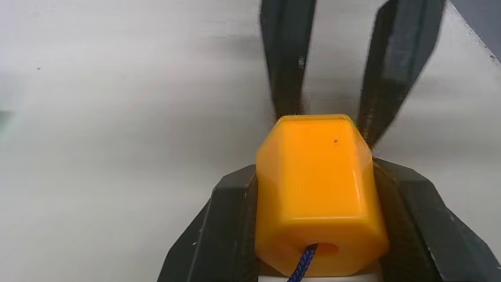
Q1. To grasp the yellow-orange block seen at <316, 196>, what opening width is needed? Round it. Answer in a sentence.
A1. The real width of the yellow-orange block seen at <316, 196> is roughly 3 centimeters.

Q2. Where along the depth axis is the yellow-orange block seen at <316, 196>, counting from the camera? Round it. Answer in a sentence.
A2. From where the picture was taken, the yellow-orange block seen at <316, 196> is about 7 centimeters away.

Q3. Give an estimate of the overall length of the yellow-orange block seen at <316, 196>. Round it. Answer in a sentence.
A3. At full length, the yellow-orange block seen at <316, 196> measures close to 4 centimeters.

